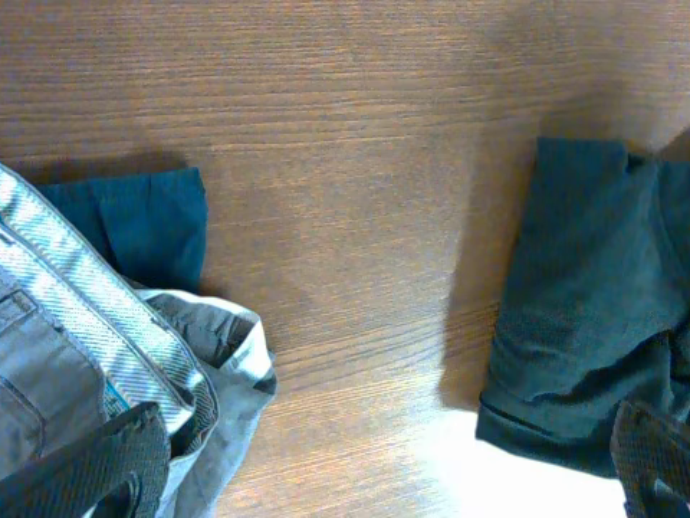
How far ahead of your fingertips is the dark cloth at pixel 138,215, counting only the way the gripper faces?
approx. 186 mm
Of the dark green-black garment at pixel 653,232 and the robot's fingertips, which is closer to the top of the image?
the dark green-black garment at pixel 653,232
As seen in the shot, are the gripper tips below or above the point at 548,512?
above
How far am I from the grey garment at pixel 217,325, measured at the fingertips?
approx. 224 mm
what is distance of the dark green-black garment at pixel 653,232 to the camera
approx. 357 mm
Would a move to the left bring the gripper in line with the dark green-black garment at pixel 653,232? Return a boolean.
false
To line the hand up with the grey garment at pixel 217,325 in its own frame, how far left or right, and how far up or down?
left: 110 mm; down: 93 mm
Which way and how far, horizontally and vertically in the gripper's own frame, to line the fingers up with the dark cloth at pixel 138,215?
left: 150 mm; down: 25 mm
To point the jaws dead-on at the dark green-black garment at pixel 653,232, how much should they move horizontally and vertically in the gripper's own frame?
right: 199 mm; down: 66 mm
